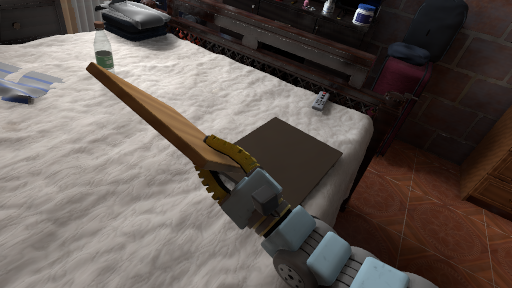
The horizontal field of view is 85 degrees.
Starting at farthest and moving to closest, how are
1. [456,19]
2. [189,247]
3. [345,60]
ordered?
1. [456,19]
2. [345,60]
3. [189,247]

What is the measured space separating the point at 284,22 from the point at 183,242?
67.66 inches

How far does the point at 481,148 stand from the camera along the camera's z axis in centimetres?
187.6

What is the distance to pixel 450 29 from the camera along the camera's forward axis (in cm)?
163.8

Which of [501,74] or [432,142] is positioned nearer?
[501,74]

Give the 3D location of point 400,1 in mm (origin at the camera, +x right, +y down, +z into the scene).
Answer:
(948, -935, 1824)

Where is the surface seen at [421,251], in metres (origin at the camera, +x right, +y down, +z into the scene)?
(0.841, 0.546, 1.412)

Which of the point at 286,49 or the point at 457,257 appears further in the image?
the point at 457,257

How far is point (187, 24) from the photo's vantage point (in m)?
1.482

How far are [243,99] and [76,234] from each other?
2.290 ft

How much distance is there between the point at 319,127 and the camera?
100.7 centimetres

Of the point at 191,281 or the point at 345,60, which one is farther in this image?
the point at 345,60

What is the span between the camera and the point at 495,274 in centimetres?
138.1

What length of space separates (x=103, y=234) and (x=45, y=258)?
0.314 ft

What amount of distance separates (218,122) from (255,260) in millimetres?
485

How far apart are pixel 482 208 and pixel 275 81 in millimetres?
1601

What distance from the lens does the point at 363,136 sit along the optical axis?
40.68 inches

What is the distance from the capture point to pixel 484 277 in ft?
4.448

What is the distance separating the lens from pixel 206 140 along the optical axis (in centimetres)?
42.4

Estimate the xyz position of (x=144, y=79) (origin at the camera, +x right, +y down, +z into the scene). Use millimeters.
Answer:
(-421, -243, 1049)

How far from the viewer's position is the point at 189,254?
21.58 inches

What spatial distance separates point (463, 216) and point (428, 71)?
894 mm

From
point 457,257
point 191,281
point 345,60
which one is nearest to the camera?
point 191,281
